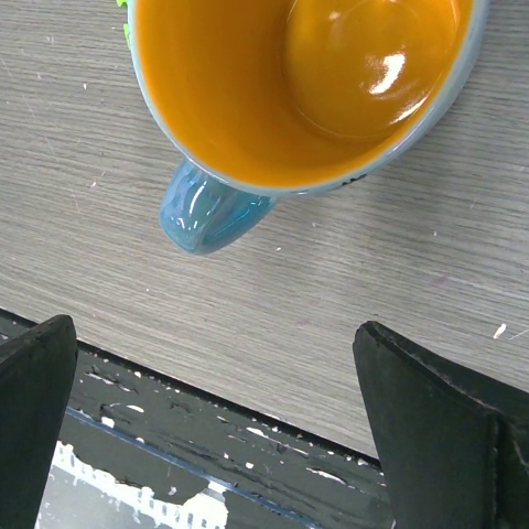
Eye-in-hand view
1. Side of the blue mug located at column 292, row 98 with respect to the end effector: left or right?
right
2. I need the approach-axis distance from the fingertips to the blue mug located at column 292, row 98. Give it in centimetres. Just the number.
11.5
